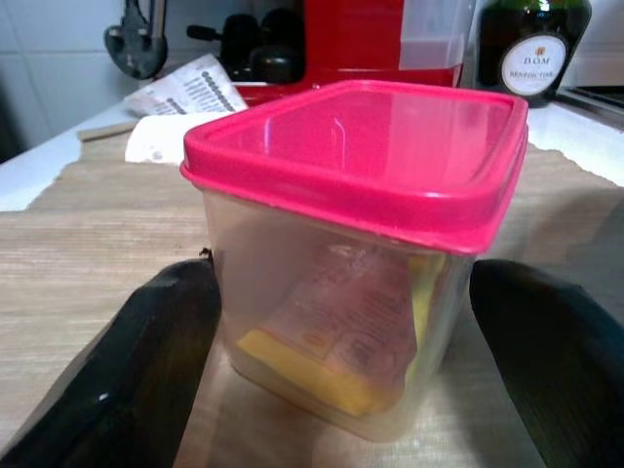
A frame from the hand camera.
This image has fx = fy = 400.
direct distance the surface at (x=355, y=219)–the surface at (x=512, y=23) = 38.7 cm
direct distance the surface at (x=392, y=453)–the surface at (x=327, y=96) = 11.2 cm
direct distance the surface at (x=34, y=175)–the surface at (x=360, y=92) = 23.6 cm
closest to lens, the surface at (x=512, y=23) or the surface at (x=327, y=96) = The surface at (x=327, y=96)
